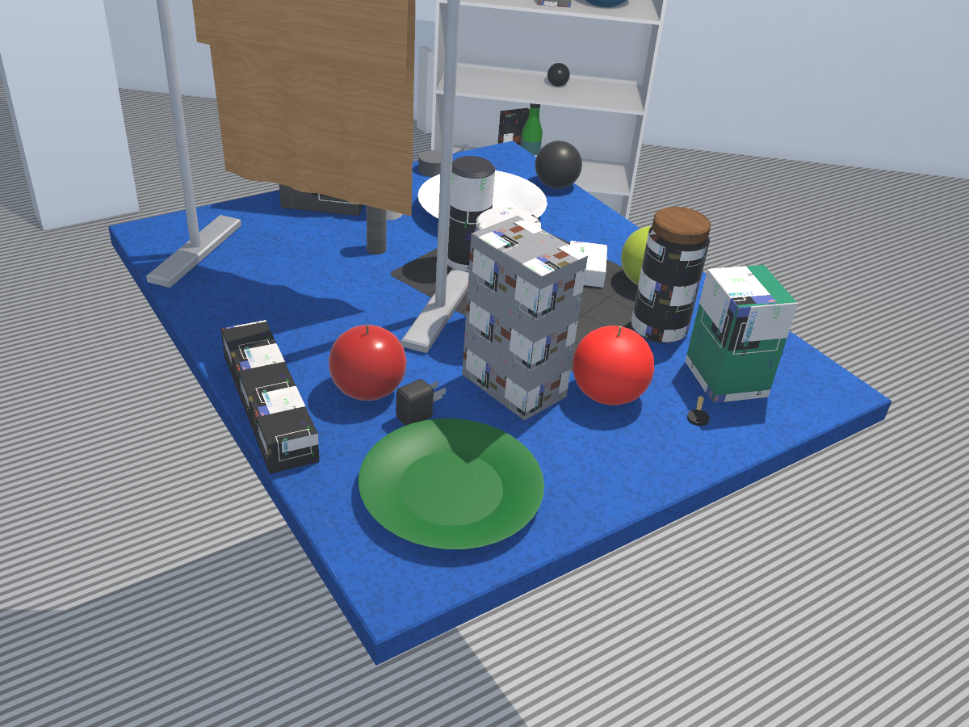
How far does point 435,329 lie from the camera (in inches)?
40.84

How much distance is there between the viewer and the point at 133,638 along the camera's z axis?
5.867 ft

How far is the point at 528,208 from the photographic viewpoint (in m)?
1.281

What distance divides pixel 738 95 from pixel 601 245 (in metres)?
2.702

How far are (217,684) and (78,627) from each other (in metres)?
0.308

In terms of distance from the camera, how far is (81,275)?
9.038 feet

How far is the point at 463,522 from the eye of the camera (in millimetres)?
824

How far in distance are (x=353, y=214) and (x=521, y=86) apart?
1.659m

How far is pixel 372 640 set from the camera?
28.66 inches

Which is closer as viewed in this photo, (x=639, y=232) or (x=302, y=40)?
(x=302, y=40)

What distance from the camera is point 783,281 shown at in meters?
2.991

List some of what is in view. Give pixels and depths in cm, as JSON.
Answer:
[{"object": "plate", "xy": [450, 484], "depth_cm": 86.0}, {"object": "jar", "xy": [671, 274], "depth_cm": 100.6}]

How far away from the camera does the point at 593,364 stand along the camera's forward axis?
0.930m

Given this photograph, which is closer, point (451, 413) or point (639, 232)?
point (451, 413)

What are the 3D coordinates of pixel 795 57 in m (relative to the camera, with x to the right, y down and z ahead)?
(1.152, -1.131, 3.502)

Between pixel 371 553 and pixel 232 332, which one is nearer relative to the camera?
pixel 371 553

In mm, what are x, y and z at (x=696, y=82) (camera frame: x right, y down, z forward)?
(806, -1067, 3598)

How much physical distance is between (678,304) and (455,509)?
36.1 centimetres
